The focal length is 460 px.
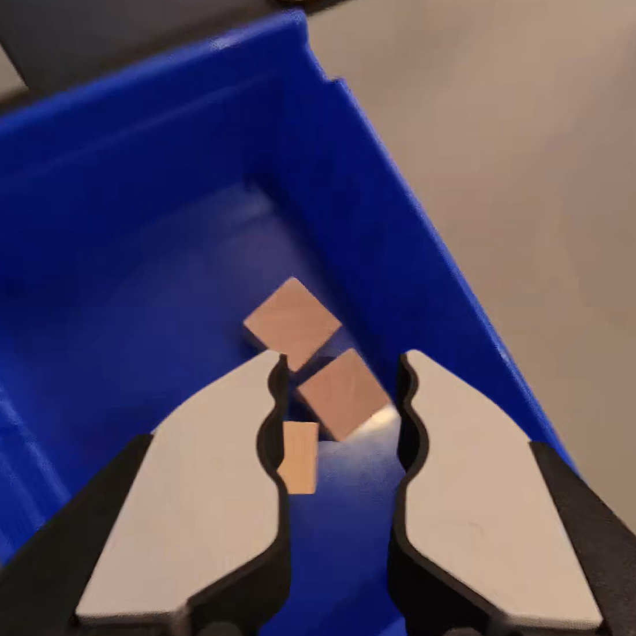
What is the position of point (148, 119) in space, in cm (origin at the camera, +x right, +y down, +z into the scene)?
(-7.5, -8.6, 23.3)

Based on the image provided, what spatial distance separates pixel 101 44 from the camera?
329 mm

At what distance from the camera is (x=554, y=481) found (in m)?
0.078

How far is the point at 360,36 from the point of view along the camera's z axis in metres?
0.359

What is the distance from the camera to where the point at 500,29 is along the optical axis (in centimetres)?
37.9

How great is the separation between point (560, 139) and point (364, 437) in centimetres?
27.1

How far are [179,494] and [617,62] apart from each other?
1.536ft

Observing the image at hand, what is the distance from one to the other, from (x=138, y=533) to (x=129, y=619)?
0.57 inches

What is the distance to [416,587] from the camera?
6.5 centimetres

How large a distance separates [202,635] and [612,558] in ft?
0.197

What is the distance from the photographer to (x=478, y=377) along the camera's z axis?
0.226 meters

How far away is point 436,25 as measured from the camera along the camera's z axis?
1.218 ft

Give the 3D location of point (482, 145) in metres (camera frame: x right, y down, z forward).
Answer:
(0.122, -0.120, 0.354)

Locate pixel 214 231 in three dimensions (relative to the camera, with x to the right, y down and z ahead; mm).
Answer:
(-63, -50, 308)

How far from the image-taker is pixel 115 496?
7.8cm

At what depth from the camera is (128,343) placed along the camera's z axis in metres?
0.283
